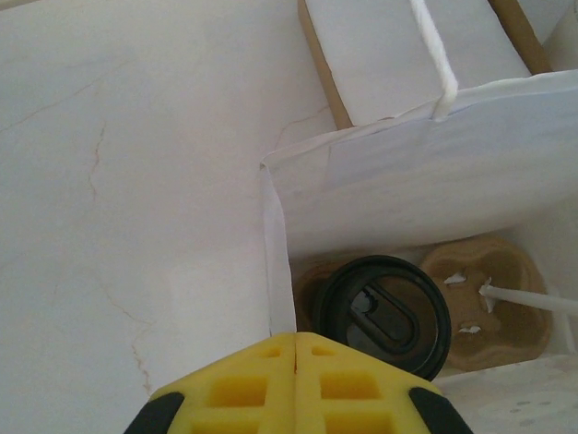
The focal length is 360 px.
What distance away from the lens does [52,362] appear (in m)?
0.35

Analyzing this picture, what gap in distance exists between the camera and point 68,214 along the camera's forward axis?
390 mm

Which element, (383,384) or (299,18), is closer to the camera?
(383,384)

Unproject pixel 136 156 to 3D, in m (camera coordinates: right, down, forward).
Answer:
(-0.171, -0.068, 0.407)

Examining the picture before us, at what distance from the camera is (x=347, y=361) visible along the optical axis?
74 millimetres

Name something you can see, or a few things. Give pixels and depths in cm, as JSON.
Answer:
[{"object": "white paper bag", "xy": [410, 171], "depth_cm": 15.9}, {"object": "brown pulp carrier", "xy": [519, 330], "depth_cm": 28.8}, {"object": "takeout coffee", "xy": [383, 314], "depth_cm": 21.8}]

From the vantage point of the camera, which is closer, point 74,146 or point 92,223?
point 92,223

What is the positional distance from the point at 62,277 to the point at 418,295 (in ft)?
1.13

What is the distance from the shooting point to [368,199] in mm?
182

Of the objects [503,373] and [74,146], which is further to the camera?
[74,146]

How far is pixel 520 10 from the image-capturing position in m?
0.37

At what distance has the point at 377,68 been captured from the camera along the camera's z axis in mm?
373

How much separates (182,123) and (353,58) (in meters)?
0.20

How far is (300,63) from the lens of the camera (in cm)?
43.3

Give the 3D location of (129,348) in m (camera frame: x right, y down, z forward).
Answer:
(-0.153, 0.126, 0.346)

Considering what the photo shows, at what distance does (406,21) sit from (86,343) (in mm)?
469

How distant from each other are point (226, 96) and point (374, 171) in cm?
31.6

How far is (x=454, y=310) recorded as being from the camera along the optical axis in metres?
0.31
